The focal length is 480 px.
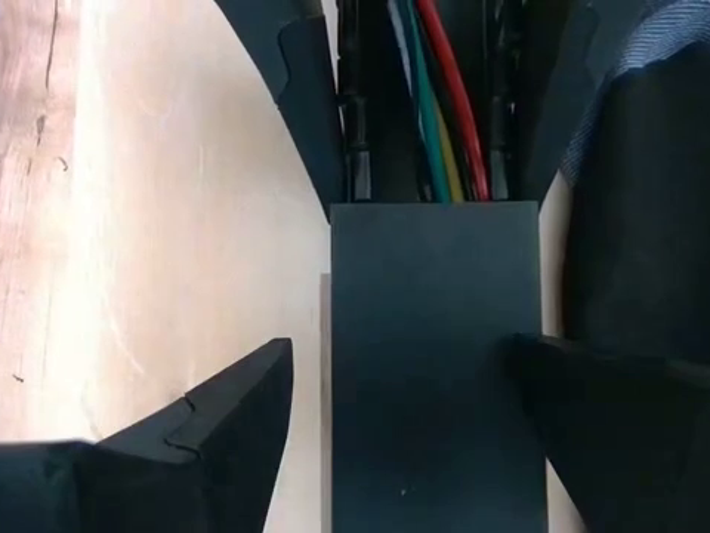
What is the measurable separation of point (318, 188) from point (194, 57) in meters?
0.093

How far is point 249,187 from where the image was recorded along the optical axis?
6.50 inches

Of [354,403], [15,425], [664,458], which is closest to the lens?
[664,458]

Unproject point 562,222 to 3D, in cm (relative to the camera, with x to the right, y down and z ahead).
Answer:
(7.0, -1.5, 16.0)

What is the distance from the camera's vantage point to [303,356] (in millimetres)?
156

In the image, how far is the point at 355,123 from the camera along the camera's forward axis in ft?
0.375

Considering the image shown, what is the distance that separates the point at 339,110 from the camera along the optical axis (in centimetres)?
11.2

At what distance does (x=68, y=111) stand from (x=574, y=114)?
0.166 metres

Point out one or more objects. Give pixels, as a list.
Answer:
- cables (443, 102)

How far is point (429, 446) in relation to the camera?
0.097 meters

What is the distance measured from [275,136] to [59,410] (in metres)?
0.115

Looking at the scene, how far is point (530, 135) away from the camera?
10.7 cm

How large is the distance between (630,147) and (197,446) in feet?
0.491

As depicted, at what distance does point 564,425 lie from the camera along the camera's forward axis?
0.269 feet

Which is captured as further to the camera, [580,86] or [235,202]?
[235,202]

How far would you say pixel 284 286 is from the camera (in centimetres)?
15.9

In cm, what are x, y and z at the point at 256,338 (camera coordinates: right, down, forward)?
(-3.2, 2.4, 15.7)

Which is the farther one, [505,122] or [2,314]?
[2,314]
